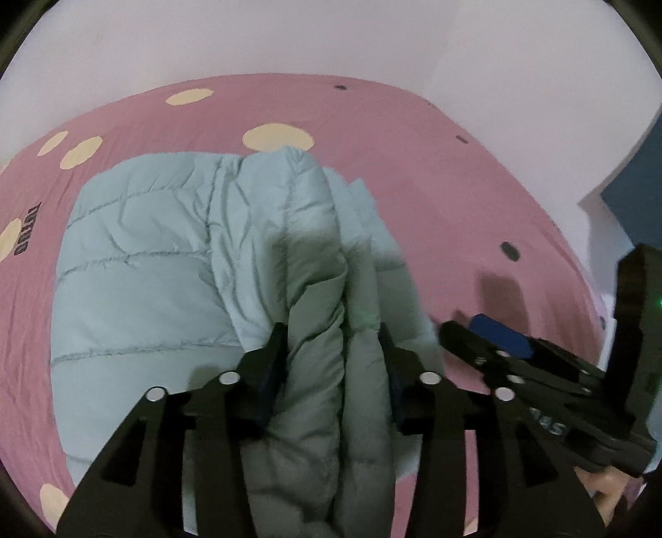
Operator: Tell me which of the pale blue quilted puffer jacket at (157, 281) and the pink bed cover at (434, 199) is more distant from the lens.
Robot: The pink bed cover
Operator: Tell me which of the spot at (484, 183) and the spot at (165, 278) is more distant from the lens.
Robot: The spot at (484, 183)
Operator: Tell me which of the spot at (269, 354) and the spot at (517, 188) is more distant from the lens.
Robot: The spot at (517, 188)
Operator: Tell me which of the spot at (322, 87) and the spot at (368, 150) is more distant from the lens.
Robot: The spot at (322, 87)
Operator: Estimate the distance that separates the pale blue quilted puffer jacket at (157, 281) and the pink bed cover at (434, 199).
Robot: 35.6 centimetres
